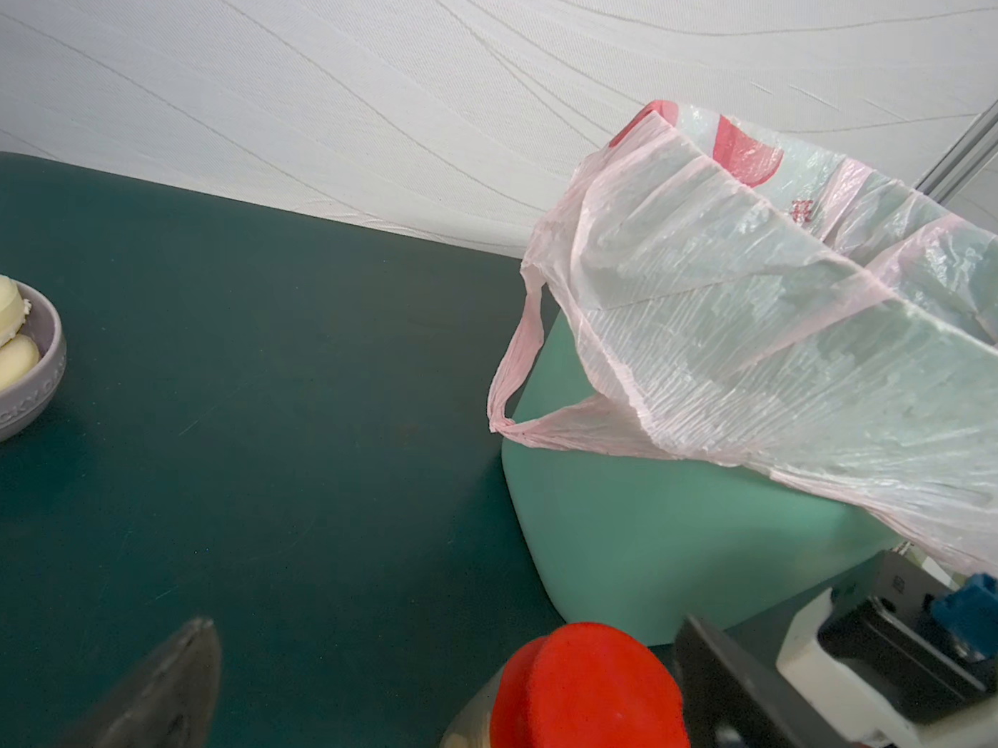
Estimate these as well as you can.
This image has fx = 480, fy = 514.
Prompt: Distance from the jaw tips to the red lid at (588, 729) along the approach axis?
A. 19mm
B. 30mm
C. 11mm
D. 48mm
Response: B

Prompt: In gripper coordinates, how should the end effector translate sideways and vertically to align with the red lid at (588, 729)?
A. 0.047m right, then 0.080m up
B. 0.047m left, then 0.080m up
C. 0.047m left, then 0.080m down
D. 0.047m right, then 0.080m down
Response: D

